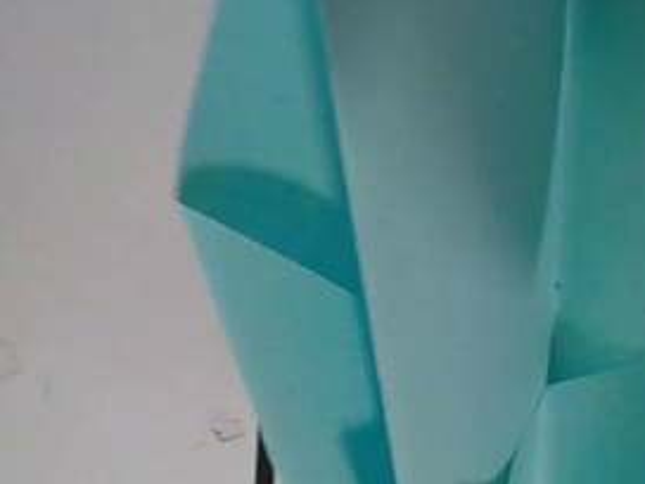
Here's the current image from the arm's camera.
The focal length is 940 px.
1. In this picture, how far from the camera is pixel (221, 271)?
Looks like 15.0 cm.
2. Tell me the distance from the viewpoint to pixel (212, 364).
Around 15.4 cm.
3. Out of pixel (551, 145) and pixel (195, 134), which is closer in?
Pixel (551, 145) is in front.
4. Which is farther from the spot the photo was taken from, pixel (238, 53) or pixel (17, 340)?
Probably pixel (17, 340).
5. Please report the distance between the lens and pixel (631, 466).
Its depth is about 11.2 cm.
